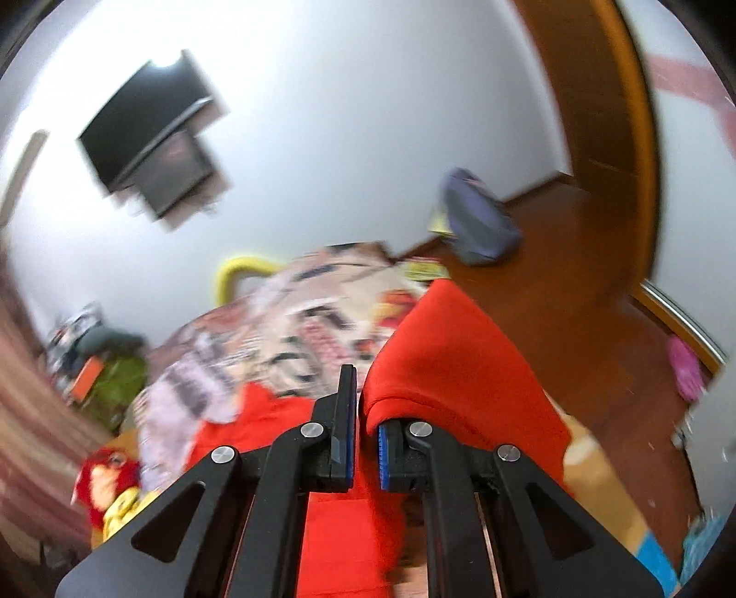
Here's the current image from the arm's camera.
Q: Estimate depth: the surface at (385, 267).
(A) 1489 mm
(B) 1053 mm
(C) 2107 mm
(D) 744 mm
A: D
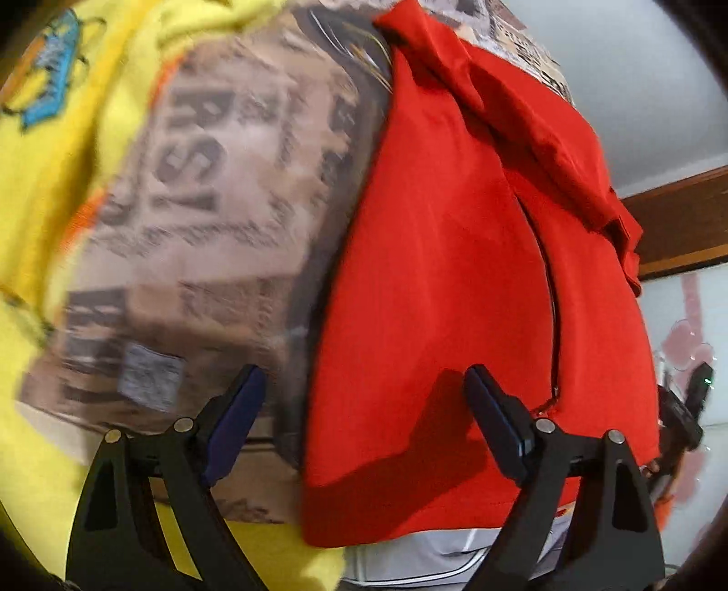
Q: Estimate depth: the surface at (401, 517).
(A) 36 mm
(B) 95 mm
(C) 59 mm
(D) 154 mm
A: B
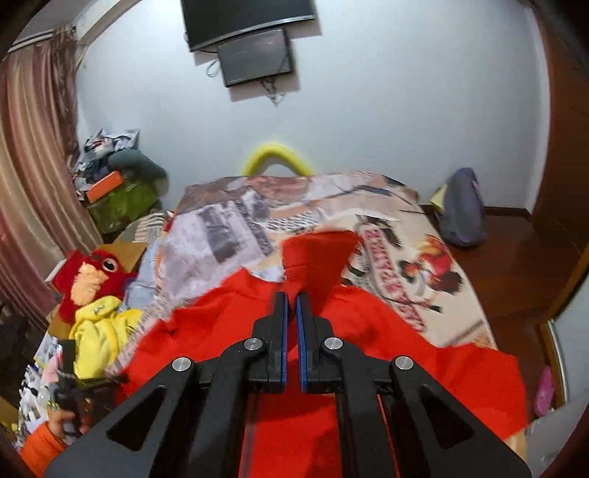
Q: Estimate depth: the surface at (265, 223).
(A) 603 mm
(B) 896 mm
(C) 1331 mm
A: A
